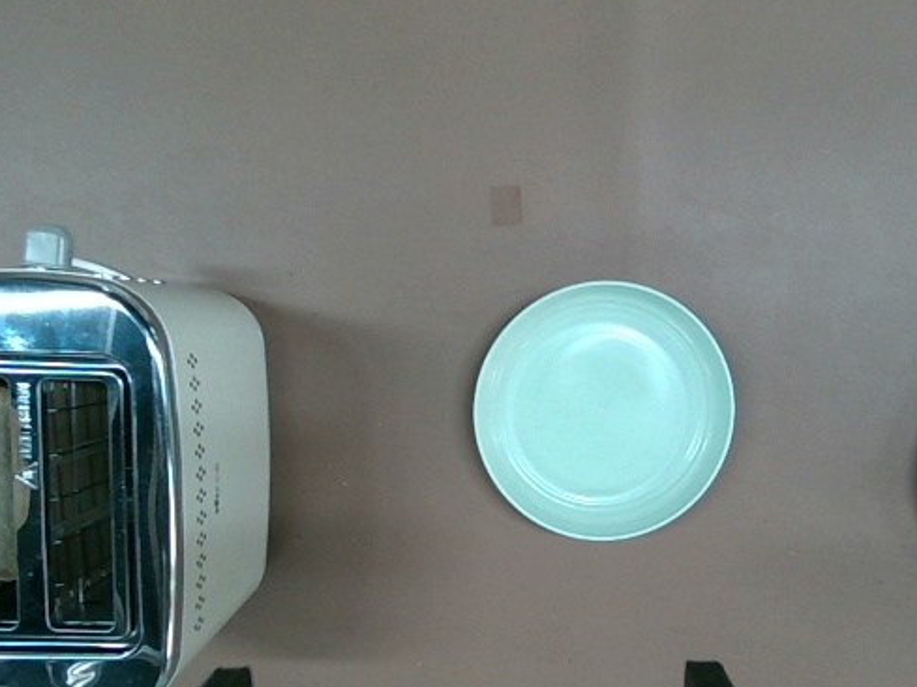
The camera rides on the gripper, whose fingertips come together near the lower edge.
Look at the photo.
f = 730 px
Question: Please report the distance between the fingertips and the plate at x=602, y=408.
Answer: 415 mm

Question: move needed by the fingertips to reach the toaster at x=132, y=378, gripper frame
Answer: Left by 195 mm / up by 58 mm / forward by 223 mm

